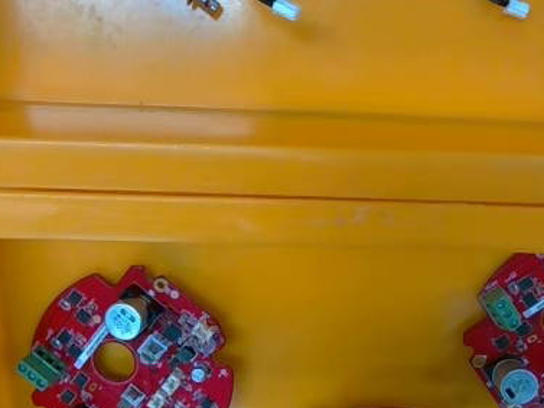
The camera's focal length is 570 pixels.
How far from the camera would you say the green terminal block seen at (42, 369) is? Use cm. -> About 24.1 centimetres
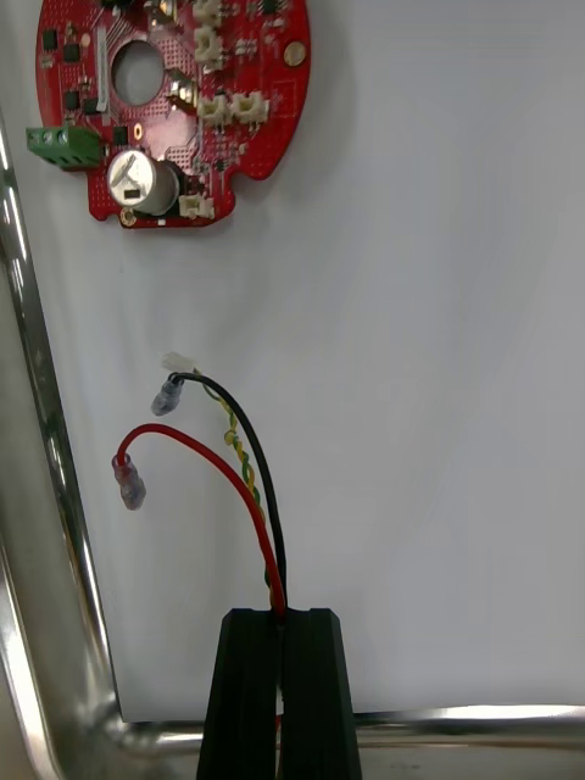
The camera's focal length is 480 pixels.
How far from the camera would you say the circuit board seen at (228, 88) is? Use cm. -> About 13.8 centimetres
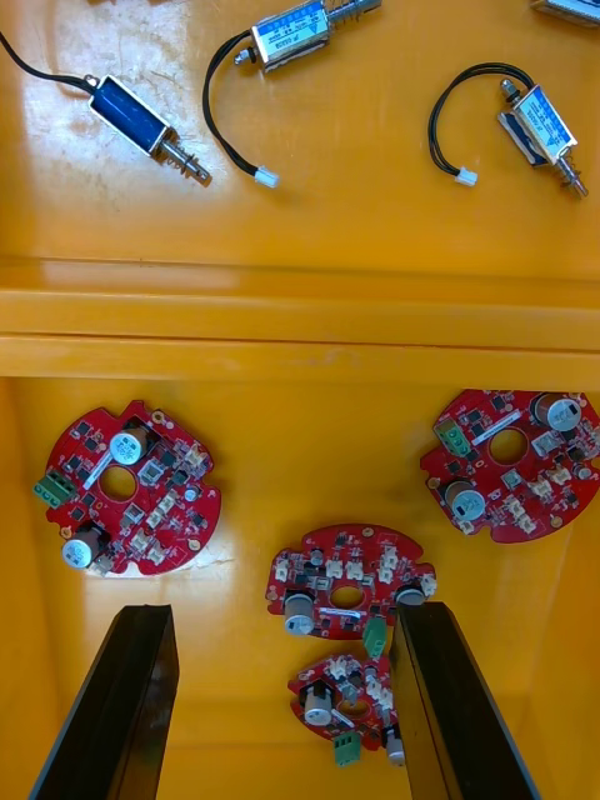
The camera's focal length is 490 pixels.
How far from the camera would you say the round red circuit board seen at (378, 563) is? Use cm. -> About 26.2 centimetres
